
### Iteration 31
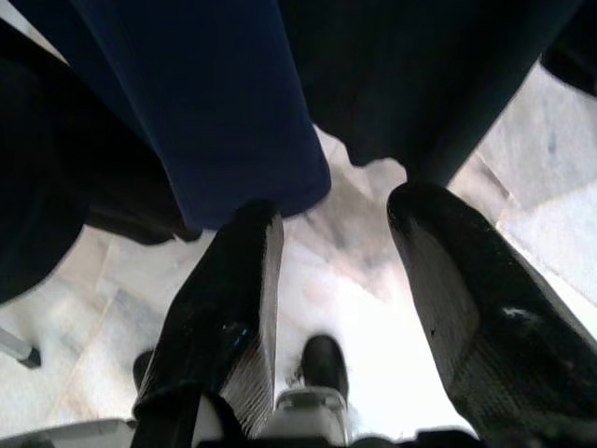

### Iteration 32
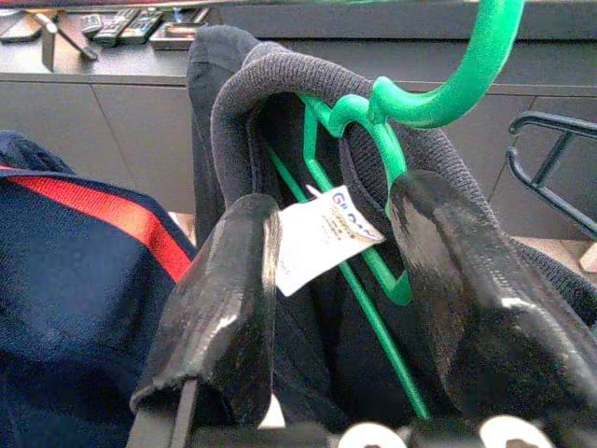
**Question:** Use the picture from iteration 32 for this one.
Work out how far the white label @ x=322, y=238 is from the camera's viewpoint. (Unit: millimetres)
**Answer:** 134 mm

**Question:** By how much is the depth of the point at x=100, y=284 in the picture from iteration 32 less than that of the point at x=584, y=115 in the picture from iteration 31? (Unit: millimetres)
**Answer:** 558 mm

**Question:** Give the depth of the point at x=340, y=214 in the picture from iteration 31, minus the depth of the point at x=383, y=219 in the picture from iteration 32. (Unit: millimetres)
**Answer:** 567 mm

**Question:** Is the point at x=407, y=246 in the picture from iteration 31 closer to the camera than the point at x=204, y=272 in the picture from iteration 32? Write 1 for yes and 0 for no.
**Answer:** 0

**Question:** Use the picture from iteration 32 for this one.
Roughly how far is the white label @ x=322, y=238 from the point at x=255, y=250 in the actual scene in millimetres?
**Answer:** 68 mm

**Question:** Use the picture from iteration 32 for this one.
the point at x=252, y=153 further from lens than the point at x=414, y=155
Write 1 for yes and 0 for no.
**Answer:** 1

